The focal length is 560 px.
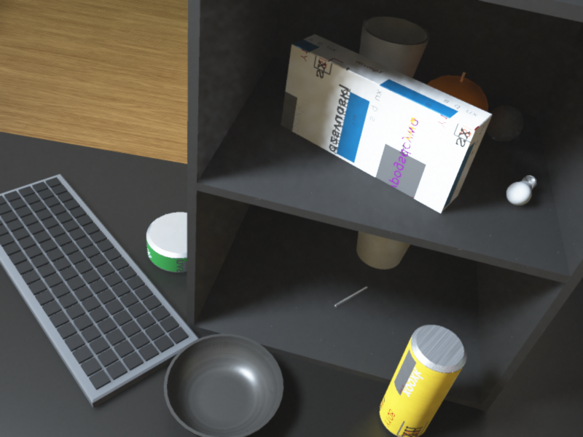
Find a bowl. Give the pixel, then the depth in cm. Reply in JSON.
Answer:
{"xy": [223, 386], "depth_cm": 60.1}

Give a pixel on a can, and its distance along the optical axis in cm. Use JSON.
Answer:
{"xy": [422, 380], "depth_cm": 51.6}

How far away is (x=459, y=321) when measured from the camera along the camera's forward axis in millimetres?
705

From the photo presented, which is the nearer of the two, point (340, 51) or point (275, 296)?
point (340, 51)

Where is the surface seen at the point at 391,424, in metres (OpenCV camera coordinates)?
(0.105, 0.215, 0.580)

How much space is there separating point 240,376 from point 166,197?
12.61 inches

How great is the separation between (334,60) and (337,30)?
6.87 inches

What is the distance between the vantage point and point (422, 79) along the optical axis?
686 millimetres

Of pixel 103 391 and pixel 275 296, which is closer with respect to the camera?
pixel 103 391

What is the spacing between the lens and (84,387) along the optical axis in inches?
22.44

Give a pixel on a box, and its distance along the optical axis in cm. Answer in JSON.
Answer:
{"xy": [382, 121], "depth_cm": 50.9}

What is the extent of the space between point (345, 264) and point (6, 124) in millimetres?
2044

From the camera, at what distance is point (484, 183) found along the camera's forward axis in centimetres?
56.2

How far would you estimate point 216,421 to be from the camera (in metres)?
0.571

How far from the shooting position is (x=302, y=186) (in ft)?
1.712

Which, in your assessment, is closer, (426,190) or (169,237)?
(426,190)

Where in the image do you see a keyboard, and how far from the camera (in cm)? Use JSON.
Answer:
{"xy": [86, 290], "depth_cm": 65.7}

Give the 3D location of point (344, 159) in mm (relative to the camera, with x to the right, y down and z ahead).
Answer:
(53, -60, 560)

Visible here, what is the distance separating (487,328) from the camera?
66.8cm

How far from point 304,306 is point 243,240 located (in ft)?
0.439

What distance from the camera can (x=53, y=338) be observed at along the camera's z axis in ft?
1.992
